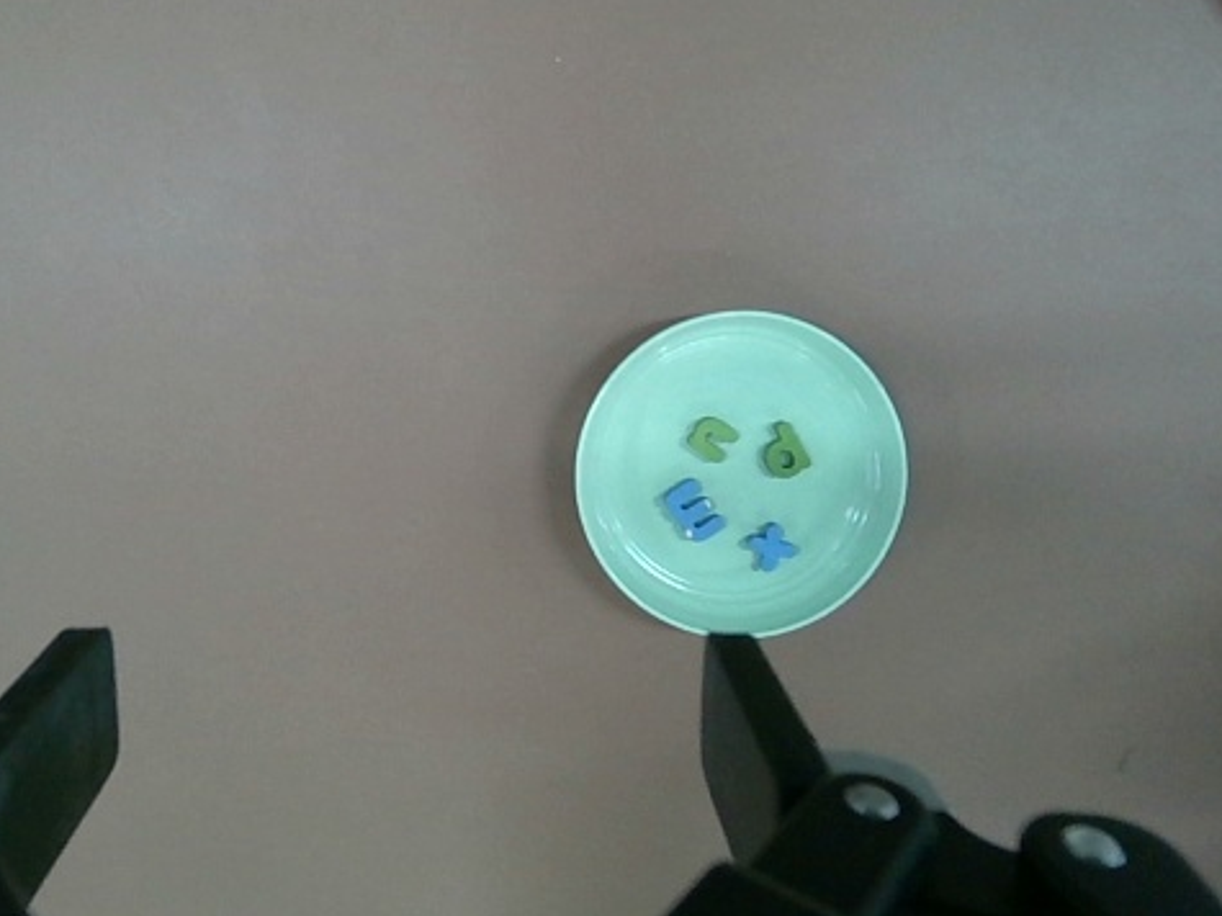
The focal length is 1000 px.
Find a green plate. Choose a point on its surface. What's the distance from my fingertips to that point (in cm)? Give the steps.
Where the fingertips would meet: at (408, 689), depth ≈ 16.4 cm
Green plate: at (747, 366), depth ≈ 61.5 cm
Ahead = object depth − fingertip depth = 61.5 − 16.4 = 45.1 cm
Right of the fingertips ≈ 18.1 cm
Down from the fingertips ≈ -2.9 cm
Total distance = √(ahead² + right² + down²) = √(45.1² + 18.1² + (-2.9)²) = 48.7 cm
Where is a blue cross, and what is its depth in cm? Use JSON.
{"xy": [767, 544], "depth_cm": 61.5}
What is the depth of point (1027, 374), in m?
0.619
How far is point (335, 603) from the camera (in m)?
0.632
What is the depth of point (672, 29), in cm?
61.4
